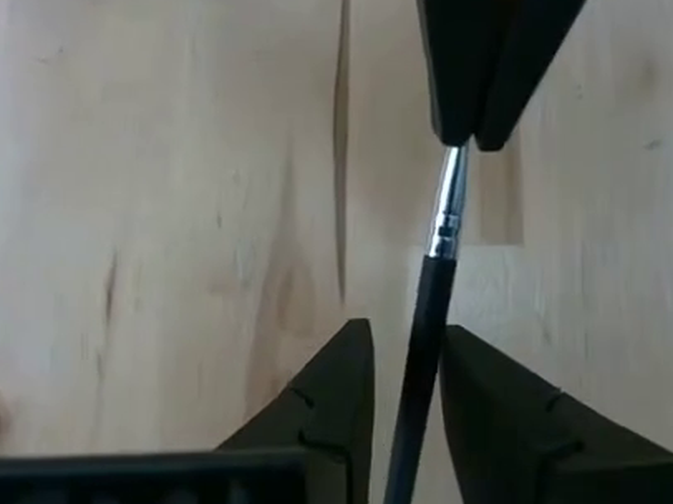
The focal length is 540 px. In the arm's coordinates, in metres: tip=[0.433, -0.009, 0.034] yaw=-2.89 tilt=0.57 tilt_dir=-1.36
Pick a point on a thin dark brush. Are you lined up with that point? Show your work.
Thin dark brush: at (421, 314)
Going straight down, the gripper lands at: (404, 349)
Offset right in the picture ≈ 0.001 m
Offset up in the picture ≈ 0.005 m
Picture right, in the arm's axes = (cos(yaw), sin(yaw)) = (cos(-2.89), sin(-2.89)) = (-0.969, -0.249)
Picture up, in the arm's axes = (-sin(yaw), cos(yaw)) = (0.249, -0.969)
Move = offset right × picture right + offset up × picture up = 0.001 × (-0.969, -0.249) + 0.005 × (0.249, -0.969) = (0.000, -0.005) m
Target = tip + move = (0.433, -0.009) + (0.000, -0.005) = (0.433, -0.014) m
Distance to move = √(0.000² + (-0.005)²) = 0.005 m
Lined up (within 0.02 m)? 0.005 < 0.02, so yes
